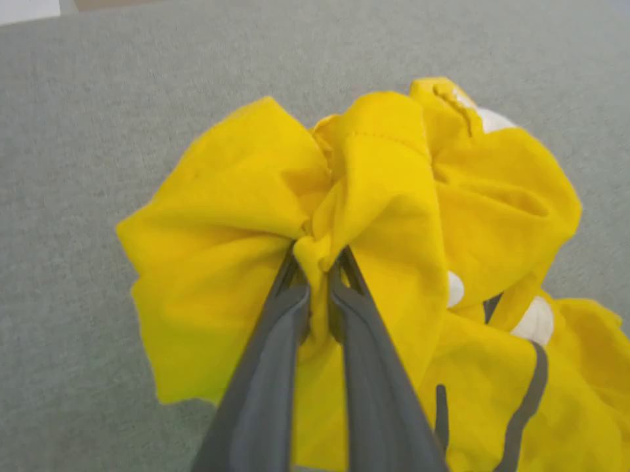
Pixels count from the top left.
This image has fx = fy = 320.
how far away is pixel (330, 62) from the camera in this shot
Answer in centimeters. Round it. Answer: approx. 22 cm
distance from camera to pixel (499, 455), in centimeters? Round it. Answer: approx. 14 cm
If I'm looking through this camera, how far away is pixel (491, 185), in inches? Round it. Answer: approx. 6 in
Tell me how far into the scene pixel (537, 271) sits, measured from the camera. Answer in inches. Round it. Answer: approx. 6 in
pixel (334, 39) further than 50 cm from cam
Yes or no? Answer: no
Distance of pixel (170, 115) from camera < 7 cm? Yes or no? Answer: no
